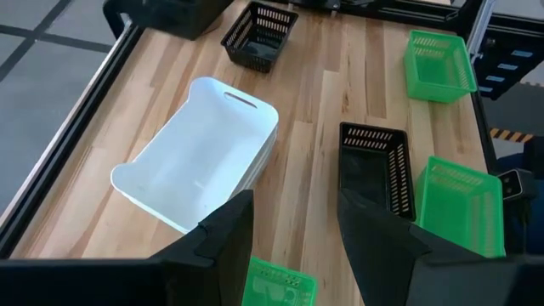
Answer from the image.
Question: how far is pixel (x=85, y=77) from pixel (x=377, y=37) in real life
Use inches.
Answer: 64.7 inches

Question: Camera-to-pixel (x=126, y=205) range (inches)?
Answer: 16.7 inches

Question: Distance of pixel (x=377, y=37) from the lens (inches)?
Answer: 25.3 inches

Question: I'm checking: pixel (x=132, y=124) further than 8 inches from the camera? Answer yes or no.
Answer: yes

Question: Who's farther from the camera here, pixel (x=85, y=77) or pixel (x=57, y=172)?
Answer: pixel (x=85, y=77)

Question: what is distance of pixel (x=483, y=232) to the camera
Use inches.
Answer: 16.3 inches

